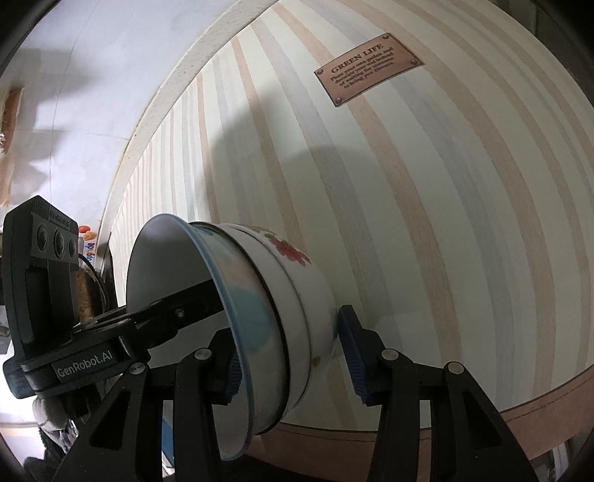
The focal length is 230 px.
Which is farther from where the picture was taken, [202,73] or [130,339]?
[202,73]

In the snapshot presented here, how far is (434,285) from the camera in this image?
0.108 meters

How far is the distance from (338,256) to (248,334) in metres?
0.091

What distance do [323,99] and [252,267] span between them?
5.30 inches

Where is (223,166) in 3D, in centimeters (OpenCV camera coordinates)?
(-7.0, -7.3, 20.6)

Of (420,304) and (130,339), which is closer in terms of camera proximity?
(130,339)

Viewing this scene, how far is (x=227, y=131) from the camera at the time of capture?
20.4 cm

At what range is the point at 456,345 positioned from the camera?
9.7 centimetres

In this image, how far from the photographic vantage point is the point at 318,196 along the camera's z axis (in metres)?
0.149

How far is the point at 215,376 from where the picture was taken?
6.3 cm

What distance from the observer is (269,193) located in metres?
0.173

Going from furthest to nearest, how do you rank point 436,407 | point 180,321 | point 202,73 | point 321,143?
point 202,73 → point 321,143 → point 180,321 → point 436,407

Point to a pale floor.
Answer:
[73,91]

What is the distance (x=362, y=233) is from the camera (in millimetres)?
133

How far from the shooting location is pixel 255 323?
6.7 cm

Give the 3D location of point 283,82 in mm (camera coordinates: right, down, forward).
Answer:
(-11, -138, 164)

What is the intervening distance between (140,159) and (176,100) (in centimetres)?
16.4

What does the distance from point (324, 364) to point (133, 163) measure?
523mm
